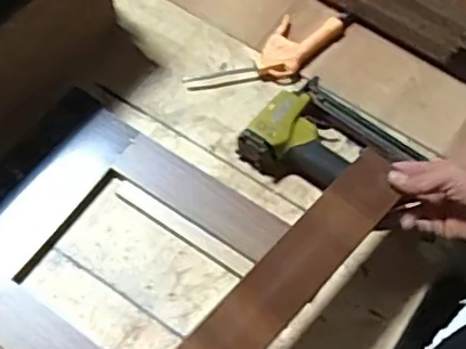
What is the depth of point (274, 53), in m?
0.84
